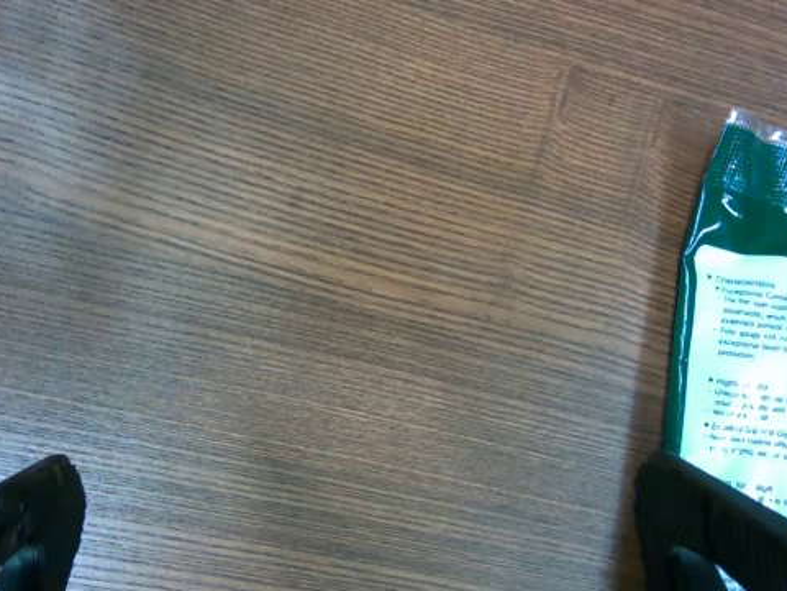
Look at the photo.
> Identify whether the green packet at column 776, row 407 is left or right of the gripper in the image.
right
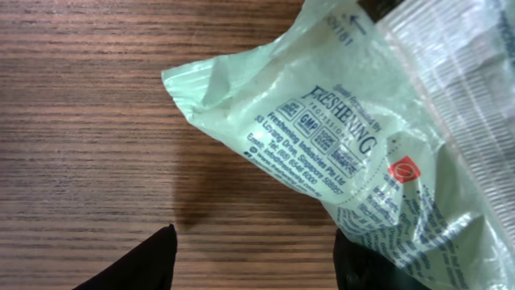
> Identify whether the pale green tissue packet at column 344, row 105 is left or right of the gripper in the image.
right
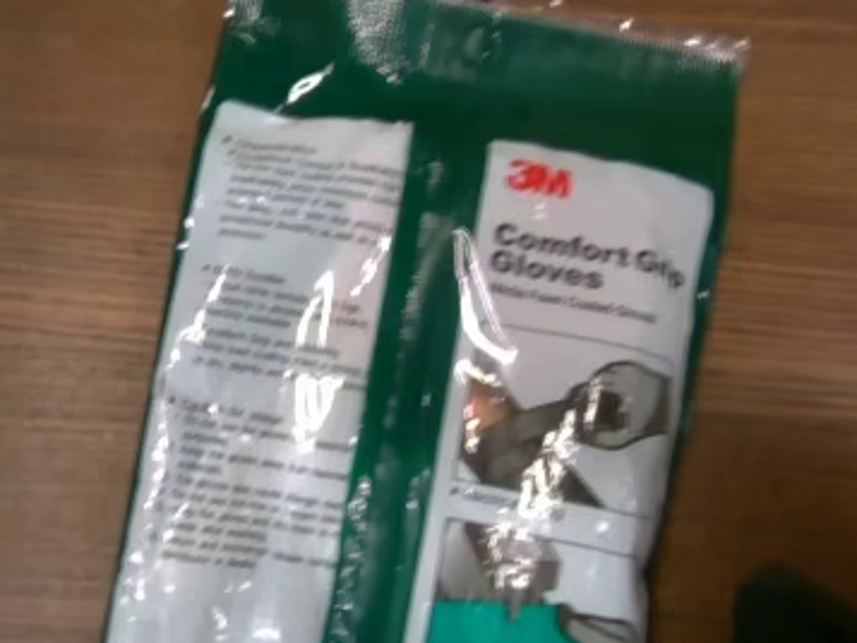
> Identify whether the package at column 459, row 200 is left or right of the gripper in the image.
right
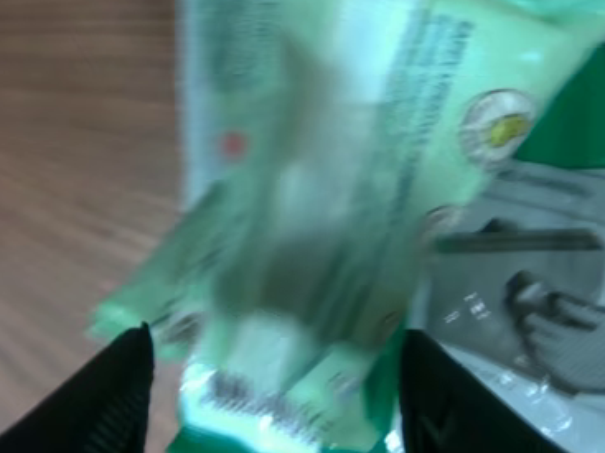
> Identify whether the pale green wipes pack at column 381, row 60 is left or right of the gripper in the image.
right
